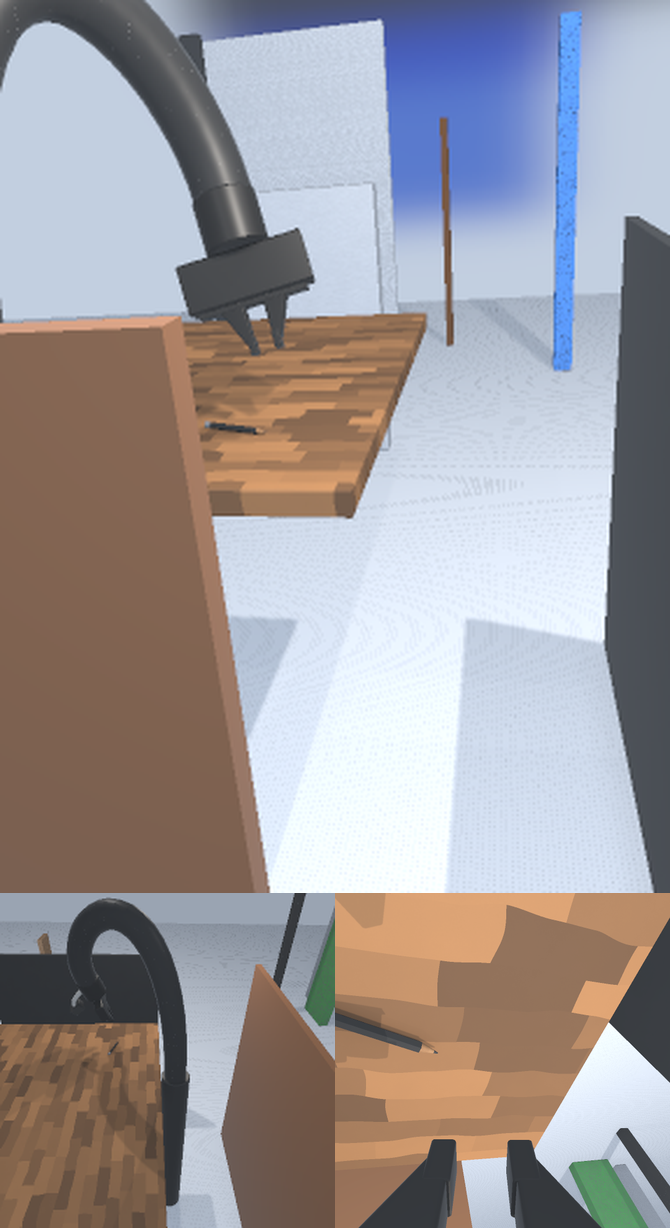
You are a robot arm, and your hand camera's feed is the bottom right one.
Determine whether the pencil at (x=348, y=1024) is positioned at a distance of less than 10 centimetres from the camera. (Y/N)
N
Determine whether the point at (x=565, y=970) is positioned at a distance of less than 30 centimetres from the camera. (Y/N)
Y
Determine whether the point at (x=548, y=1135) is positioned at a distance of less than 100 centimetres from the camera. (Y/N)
N
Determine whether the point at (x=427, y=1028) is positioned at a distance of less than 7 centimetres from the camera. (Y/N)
N
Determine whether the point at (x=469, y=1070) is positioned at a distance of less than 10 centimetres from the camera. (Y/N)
N
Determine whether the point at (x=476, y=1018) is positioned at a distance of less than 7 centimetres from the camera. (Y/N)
N
